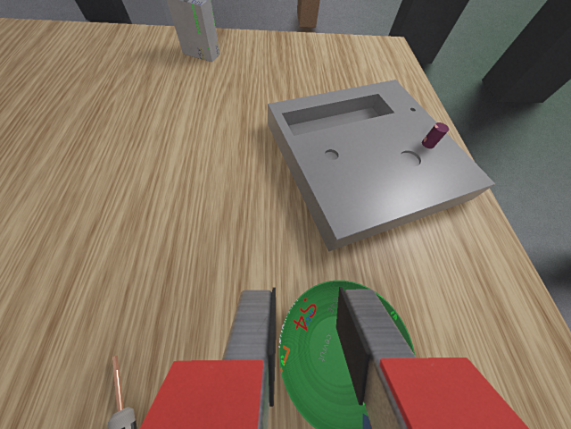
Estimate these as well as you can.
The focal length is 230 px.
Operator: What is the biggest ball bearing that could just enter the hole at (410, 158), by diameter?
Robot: 2.4 cm.
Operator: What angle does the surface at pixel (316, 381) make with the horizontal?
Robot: 39 degrees.
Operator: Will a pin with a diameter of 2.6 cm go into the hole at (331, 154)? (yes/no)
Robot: No.
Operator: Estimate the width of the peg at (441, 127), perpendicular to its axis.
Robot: 1.5 cm.
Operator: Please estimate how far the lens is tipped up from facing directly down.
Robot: 28 degrees.
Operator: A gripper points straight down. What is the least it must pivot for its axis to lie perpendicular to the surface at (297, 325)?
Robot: 42 degrees.
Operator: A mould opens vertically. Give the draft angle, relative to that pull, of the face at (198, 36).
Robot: 0 degrees.
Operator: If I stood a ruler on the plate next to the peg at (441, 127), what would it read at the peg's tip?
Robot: 2.5 cm.
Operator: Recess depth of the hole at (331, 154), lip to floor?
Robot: 0.4 cm.
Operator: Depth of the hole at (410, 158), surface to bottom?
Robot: 0.3 cm.
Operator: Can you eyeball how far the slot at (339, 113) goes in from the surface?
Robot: 2.1 cm.
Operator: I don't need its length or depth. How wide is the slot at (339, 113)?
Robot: 4.1 cm.
